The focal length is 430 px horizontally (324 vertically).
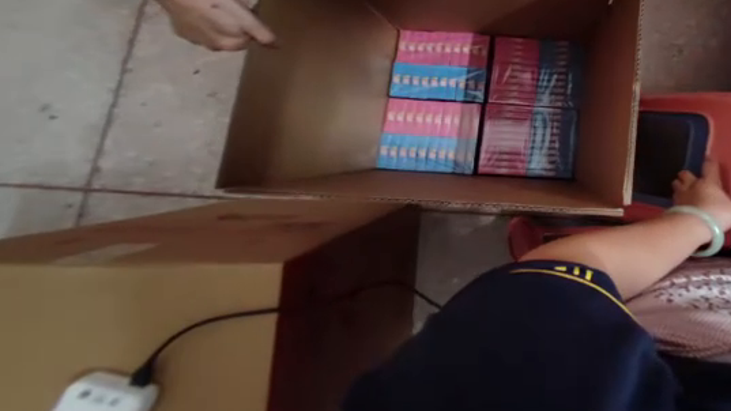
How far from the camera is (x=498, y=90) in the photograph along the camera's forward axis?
0.824 meters

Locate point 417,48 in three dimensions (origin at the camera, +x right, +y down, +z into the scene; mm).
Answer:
(84, -423, 876)

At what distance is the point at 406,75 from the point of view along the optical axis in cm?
89.8

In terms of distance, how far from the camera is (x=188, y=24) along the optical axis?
484 mm

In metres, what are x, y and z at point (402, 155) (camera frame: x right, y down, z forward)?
(0.067, -0.131, 0.949)

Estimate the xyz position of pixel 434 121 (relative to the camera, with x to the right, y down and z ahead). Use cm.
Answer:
(12.7, -22.0, 90.6)

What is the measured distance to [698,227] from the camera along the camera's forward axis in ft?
1.242

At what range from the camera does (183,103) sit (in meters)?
1.323

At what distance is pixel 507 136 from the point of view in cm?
85.9

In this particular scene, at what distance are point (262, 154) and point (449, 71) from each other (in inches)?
18.38

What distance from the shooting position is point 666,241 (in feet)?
1.162

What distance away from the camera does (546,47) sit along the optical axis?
0.809m

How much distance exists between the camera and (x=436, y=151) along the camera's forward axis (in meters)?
0.922

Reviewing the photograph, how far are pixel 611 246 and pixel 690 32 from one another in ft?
3.114
